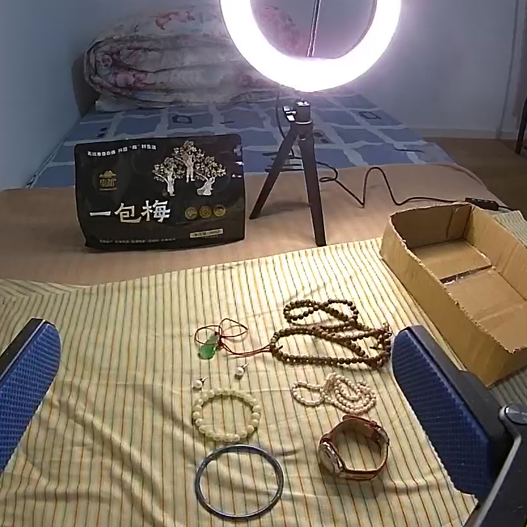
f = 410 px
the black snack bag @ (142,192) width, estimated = 154 mm
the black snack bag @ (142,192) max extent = 235 mm
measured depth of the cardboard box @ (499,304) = 412 mm
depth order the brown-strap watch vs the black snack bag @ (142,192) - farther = the black snack bag
